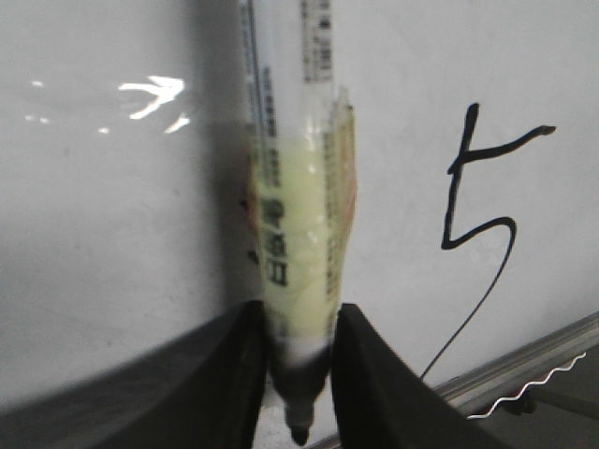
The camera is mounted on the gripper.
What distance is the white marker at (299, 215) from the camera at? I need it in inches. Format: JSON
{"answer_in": 2.9}
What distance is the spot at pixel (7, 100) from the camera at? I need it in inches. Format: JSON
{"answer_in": 2.6}
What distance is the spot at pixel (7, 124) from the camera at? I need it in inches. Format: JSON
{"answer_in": 2.7}
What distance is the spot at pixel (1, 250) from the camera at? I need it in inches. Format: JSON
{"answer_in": 2.9}
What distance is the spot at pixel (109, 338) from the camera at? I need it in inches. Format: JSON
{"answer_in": 3.7}
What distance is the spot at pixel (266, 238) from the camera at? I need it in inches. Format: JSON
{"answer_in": 3.1}
